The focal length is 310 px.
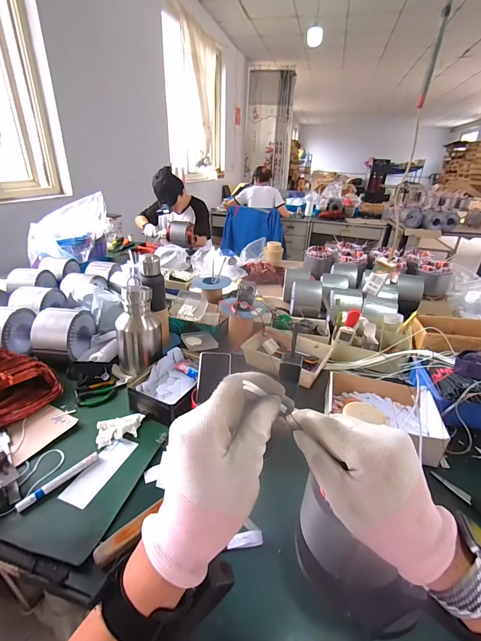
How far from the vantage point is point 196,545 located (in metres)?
0.209

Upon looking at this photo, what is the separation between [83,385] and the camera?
2.644 feet

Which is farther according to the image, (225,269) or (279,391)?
(225,269)

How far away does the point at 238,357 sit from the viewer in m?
0.983

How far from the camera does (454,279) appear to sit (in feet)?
4.995

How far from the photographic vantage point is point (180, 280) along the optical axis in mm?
1385

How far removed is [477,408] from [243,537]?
59.8 cm

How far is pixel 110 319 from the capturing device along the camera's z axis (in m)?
0.932

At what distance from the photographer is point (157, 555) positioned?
21.2 cm

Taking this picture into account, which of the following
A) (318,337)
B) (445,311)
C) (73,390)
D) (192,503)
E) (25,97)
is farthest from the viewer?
(25,97)

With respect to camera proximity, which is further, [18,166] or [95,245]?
[18,166]

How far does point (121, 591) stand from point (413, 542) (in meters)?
0.206

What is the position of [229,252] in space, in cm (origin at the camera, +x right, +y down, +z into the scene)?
(-6.8, -43.2, 194.9)

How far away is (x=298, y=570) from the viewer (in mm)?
475

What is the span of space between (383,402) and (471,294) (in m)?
0.966

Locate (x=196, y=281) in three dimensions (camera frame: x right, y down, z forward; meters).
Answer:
(-0.172, -0.151, 1.200)

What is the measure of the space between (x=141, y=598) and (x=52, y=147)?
8.725 feet

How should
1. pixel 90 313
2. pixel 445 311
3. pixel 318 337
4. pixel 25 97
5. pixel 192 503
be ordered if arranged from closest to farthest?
pixel 192 503, pixel 90 313, pixel 318 337, pixel 445 311, pixel 25 97

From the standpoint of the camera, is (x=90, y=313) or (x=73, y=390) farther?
(x=90, y=313)

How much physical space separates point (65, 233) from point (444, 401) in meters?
1.628

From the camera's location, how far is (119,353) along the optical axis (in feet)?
2.829

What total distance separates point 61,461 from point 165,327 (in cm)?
46.6

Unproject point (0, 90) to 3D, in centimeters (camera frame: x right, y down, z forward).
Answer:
(-138.6, -132.5, 178.2)
